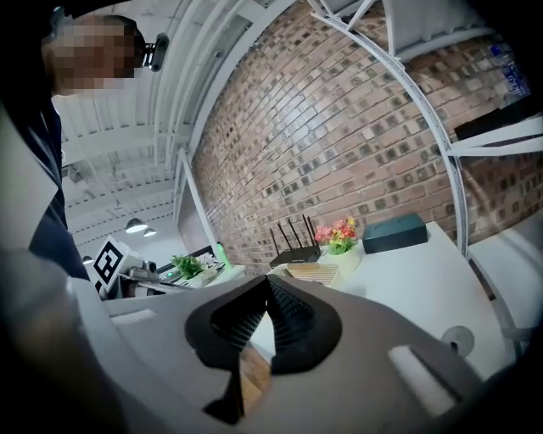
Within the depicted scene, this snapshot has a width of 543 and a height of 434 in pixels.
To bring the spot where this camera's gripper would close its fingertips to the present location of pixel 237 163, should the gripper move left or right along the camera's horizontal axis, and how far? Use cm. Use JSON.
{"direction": "left", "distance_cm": 26.9}

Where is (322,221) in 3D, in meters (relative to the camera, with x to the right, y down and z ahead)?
(0.291, 0.039, 0.681)

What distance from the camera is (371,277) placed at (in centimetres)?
30.6

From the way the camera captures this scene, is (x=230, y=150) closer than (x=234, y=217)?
Yes

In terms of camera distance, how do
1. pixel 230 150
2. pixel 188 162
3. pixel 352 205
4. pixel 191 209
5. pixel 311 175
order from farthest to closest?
pixel 191 209 > pixel 188 162 > pixel 230 150 > pixel 311 175 > pixel 352 205

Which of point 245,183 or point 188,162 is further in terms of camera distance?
point 188,162

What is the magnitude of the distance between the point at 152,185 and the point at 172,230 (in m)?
1.796

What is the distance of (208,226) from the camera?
1.606 metres

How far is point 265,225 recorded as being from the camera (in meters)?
1.011

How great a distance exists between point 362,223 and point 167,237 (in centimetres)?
494.4

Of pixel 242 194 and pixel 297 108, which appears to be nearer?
pixel 297 108

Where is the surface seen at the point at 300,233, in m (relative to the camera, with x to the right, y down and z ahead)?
(0.195, 0.122, 0.807)

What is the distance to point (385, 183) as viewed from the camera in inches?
16.76

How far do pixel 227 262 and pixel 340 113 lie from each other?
1213 millimetres

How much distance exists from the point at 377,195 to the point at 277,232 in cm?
67.0

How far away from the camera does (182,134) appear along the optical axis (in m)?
1.577

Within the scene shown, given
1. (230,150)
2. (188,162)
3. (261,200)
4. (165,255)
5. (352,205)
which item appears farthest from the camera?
(165,255)

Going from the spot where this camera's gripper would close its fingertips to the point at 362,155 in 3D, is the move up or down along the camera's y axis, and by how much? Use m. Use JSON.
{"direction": "up", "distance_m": 0.310}

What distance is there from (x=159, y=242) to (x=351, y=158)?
4.997 meters

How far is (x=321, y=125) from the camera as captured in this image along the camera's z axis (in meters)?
0.530

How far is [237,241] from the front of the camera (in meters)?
1.431

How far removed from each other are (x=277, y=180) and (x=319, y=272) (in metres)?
0.642

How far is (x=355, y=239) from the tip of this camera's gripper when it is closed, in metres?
0.410

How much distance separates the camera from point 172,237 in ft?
12.033

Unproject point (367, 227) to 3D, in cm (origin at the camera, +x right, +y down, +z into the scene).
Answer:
(43.3, 5.8, 49.0)

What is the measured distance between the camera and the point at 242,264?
1.546 metres

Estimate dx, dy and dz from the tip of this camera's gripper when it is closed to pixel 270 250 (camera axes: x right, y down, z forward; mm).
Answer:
(5, 253, 960)
